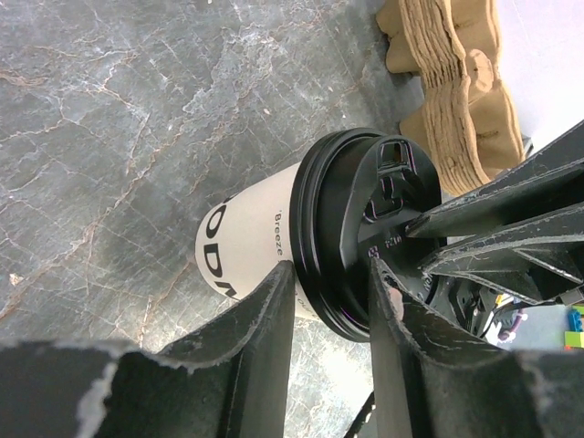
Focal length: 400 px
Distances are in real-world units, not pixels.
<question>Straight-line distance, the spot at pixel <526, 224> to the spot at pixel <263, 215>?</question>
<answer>10.4 centimeters</answer>
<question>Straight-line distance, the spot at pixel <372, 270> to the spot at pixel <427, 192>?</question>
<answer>5.8 centimeters</answer>
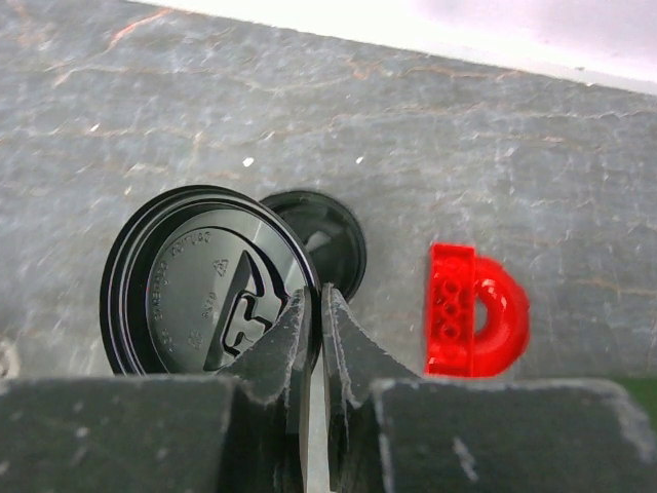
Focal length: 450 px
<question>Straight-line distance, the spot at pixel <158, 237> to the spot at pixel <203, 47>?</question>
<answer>33.3 centimeters</answer>
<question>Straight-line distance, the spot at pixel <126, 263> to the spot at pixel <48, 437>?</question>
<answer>15.3 centimeters</answer>
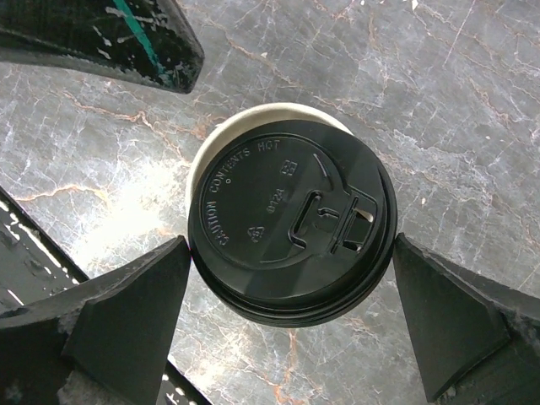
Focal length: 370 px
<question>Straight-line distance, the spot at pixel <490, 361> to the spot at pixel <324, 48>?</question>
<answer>26.2 centimeters</answer>
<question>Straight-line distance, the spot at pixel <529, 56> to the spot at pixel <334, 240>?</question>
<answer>27.6 centimeters</answer>
